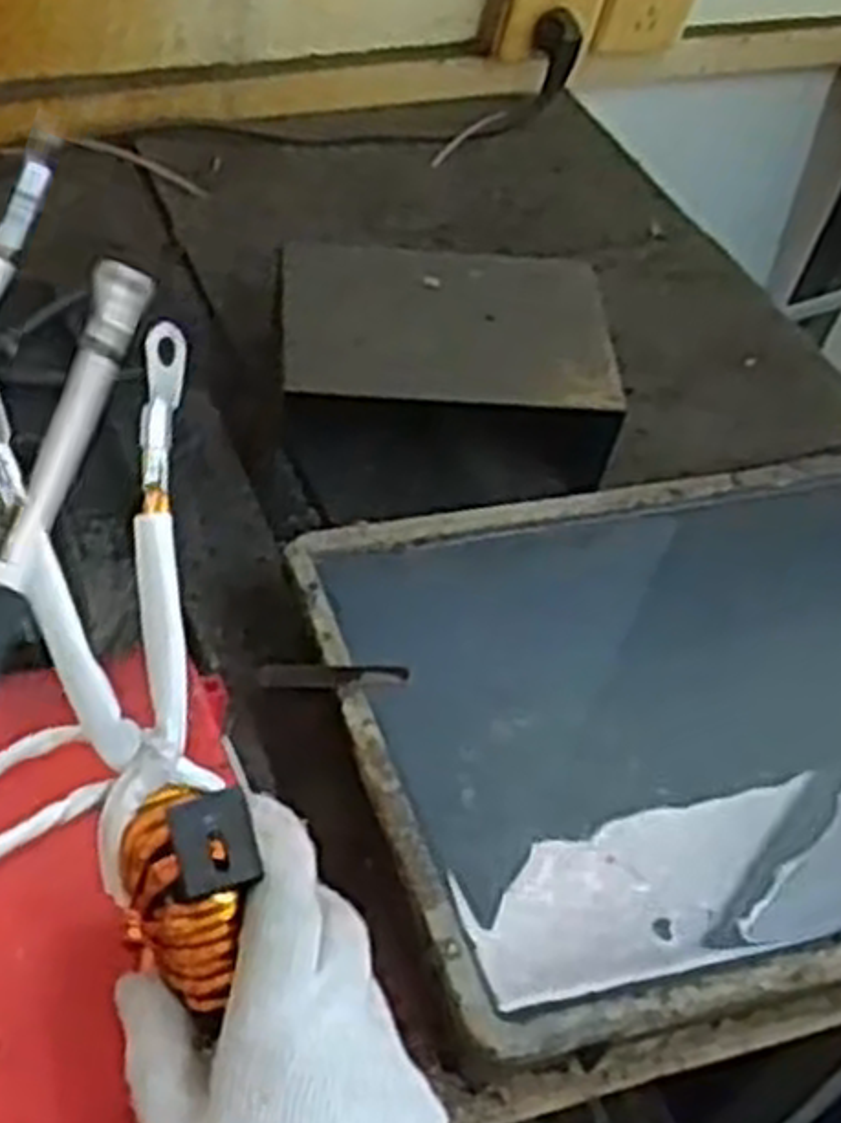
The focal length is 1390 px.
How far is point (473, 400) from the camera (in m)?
0.84
